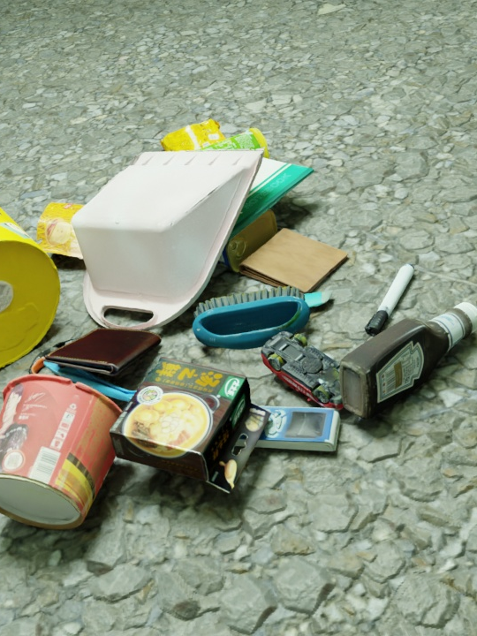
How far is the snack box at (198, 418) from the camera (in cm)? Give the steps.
Edge pixels: (126, 404), (255, 446)
Real size: about 13.7 cm
Size in pixels = sqrt((255 - 126)^2 + (446 - 404)^2) = 136 px
Focal length: about 810 px
Distance from the camera = focal length * real size / size in pixels = 810 * 13.7 / 136 = 81.6 cm
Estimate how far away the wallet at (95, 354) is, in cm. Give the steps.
Edge pixels: (44, 358), (160, 338)
Real size: about 14.0 cm
Size in pixels = sqrt((160 - 44)^2 + (358 - 338)^2) = 118 px
Distance from the camera = focal length * real size / size in pixels = 810 * 14.0 / 118 = 96.1 cm
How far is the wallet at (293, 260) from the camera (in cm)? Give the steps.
Edge pixels: (239, 270), (346, 254)
Real size: about 14.6 cm
Size in pixels = sqrt((346 - 239)^2 + (270 - 254)^2) = 108 px
Distance from the camera = focal length * real size / size in pixels = 810 * 14.6 / 108 = 109.5 cm
